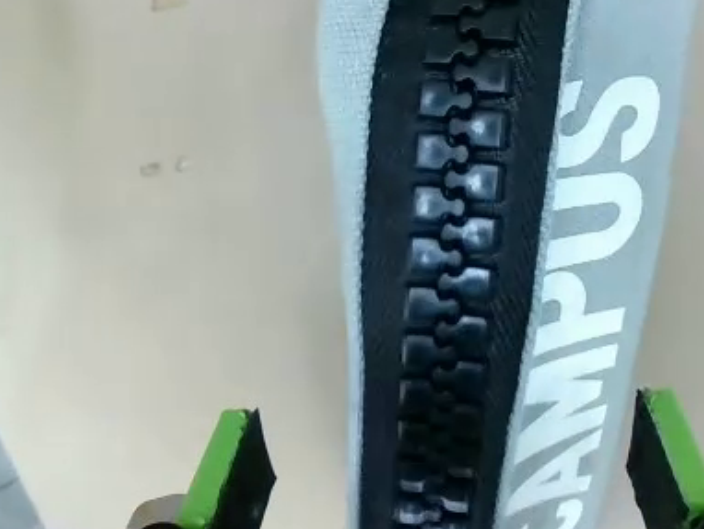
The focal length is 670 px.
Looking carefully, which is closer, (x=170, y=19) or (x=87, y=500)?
(x=170, y=19)

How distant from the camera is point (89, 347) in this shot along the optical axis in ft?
0.909

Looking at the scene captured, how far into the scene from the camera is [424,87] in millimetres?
101

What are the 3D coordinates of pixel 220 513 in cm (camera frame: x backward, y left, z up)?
(-10.7, 2.3, -4.2)

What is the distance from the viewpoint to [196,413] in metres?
0.267

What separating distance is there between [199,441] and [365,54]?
21.2cm

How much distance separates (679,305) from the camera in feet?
0.588

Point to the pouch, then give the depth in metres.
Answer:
(489, 244), 0.108 metres

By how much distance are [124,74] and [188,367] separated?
0.374 feet

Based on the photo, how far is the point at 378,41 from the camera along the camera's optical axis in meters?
0.103

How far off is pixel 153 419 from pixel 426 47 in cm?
22.8

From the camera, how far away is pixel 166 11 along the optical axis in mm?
202

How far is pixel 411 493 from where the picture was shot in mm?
127

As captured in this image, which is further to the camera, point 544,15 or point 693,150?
point 693,150

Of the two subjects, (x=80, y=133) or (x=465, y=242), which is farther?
(x=80, y=133)

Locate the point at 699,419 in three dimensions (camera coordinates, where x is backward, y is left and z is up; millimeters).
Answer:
(-190, -110, -51)

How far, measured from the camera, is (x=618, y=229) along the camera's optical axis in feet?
0.477

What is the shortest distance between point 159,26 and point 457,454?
0.537 ft
